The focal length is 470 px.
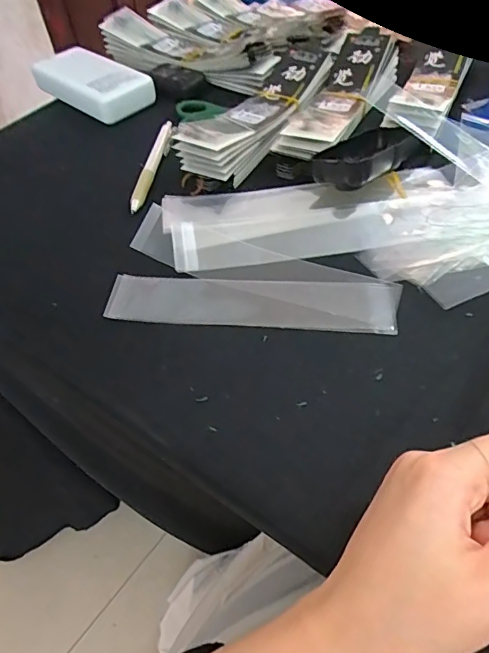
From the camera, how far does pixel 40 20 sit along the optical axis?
135.0 cm

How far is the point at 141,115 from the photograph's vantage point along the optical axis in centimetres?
50.8

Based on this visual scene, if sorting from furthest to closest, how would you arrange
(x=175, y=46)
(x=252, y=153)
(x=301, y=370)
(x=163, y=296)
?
(x=175, y=46) > (x=252, y=153) > (x=163, y=296) > (x=301, y=370)

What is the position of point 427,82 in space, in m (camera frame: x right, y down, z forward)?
(0.181, -0.242, 0.467)

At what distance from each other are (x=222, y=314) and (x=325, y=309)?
69 mm

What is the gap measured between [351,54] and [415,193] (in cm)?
20.8

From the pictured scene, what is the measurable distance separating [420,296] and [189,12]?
48.7 centimetres

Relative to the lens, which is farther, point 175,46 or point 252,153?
point 175,46

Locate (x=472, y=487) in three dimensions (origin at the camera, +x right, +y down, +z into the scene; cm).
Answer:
(8.6, 6.1, 17.9)

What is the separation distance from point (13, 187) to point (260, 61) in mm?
307

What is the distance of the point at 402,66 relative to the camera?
20.04 inches

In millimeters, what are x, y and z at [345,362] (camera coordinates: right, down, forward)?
(62, 22, 291)

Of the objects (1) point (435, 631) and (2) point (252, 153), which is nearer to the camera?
(1) point (435, 631)

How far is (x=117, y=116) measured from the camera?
1.588 ft

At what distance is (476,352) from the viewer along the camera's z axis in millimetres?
282

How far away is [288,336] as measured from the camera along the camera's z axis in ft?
1.00

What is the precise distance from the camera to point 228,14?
1.938ft

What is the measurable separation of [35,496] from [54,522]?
0.230 ft

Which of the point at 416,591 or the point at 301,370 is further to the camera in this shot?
the point at 301,370

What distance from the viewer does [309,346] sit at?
299 mm

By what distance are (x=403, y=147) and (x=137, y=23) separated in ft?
1.21

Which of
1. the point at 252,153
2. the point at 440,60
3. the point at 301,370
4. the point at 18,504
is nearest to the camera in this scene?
the point at 301,370

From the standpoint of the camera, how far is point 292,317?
1.027ft
